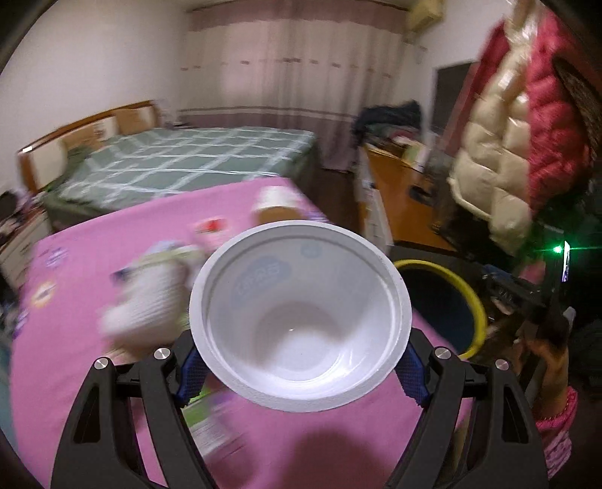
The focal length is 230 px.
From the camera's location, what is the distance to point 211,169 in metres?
1.099

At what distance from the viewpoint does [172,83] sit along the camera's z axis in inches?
88.62

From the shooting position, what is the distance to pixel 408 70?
1.985 metres

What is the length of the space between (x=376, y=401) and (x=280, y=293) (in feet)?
0.535

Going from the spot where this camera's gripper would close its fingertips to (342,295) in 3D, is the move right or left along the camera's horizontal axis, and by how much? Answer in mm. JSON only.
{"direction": "right", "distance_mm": 22}

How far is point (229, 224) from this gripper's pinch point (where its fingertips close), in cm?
23.2

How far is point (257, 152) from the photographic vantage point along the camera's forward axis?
1.343 m

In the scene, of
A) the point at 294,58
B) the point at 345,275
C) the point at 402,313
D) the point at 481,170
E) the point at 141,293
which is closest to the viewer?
the point at 402,313

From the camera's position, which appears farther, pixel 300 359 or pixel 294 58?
pixel 294 58

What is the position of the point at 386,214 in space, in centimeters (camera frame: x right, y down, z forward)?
(34.6, -13.3, 85.7)

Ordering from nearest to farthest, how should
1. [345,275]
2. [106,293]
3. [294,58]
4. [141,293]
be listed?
1. [345,275]
2. [141,293]
3. [106,293]
4. [294,58]

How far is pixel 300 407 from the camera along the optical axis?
61mm

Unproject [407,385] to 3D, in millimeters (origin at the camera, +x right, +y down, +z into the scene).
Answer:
(44, 55, 74)

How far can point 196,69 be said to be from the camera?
89.21 inches

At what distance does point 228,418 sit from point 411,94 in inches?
119.99

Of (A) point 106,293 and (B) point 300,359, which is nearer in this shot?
(B) point 300,359

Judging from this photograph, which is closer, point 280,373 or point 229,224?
point 280,373

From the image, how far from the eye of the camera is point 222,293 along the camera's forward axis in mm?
99

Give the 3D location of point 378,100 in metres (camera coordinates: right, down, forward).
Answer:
(1.013, -1.870, 2.370)

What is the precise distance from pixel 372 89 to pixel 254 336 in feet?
10.196

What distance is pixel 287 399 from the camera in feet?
0.205

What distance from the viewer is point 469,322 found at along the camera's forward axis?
33.5cm

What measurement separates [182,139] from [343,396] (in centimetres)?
226.5

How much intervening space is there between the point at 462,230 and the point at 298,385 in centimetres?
73.4

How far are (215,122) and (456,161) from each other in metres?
3.080

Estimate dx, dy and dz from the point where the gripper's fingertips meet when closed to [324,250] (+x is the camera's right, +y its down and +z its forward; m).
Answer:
(0.013, -0.034, -0.016)

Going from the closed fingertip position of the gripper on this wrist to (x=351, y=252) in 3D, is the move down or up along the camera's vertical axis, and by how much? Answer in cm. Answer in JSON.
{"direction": "up", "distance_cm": 3.3}
